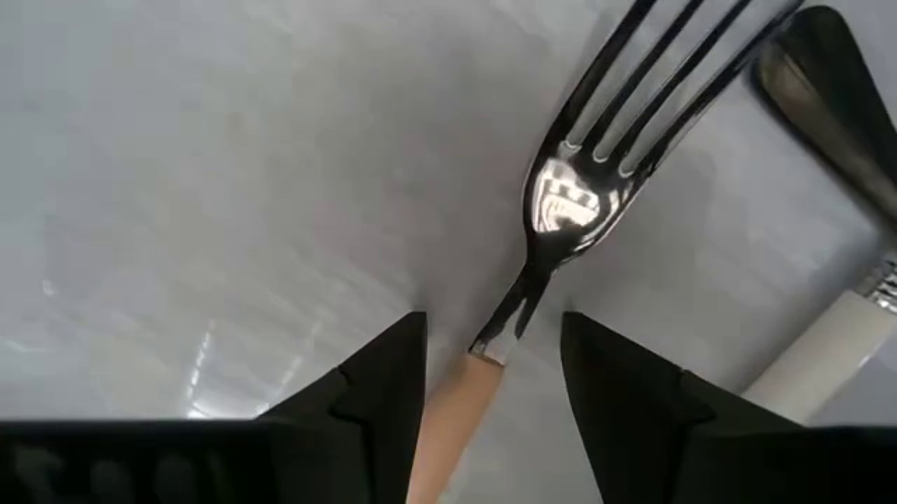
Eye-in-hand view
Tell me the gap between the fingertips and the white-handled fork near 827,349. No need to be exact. about 0.08 m
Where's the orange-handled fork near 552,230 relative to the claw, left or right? right
